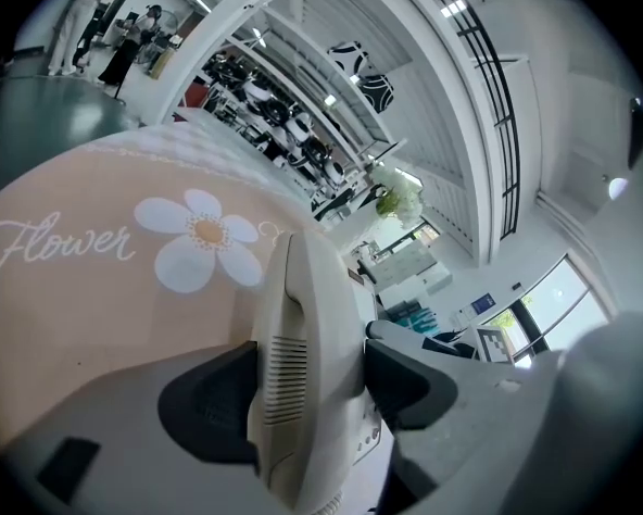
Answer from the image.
Of the handset at (x=293, y=305) and the spot at (x=356, y=136), the camera is closer to the handset at (x=293, y=305).
As for the spot at (x=380, y=297) and the spot at (x=200, y=341), the farther away is the spot at (x=380, y=297).
From the viewpoint of this photo, the spot at (x=390, y=161) is 4.10 meters away.
Of the spot at (x=421, y=143) and the spot at (x=458, y=210), the shallower in depth is the spot at (x=421, y=143).
Along the camera's viewing axis, the spot at (x=238, y=116) is 2.63 meters out.
The actual distance between the handset at (x=293, y=305) and the spot at (x=200, y=341) is close to 0.10 meters.
Taking depth into account, the spot at (x=380, y=297) and the spot at (x=356, y=136) are 5.77 meters apart.
